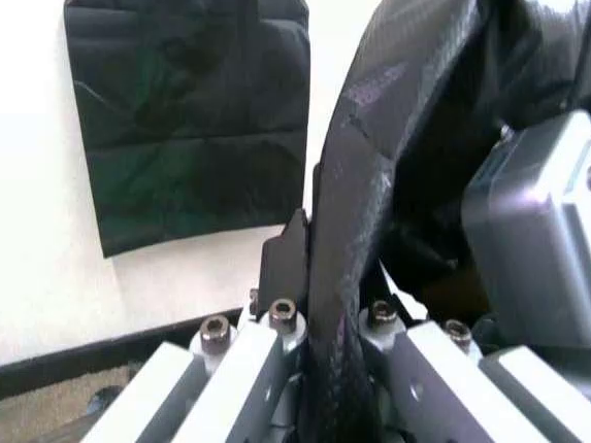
What's the distance from my viewpoint to the spot at (138, 286) (metres)? Just the number. 0.547
How far is the garbage bag at (353, 208) from where the picture was taken (metres)? Just the number. 0.088
How much farther than the spot at (5, 71) is the spot at (119, 235) from the camera (metres)? Just the number. 0.085
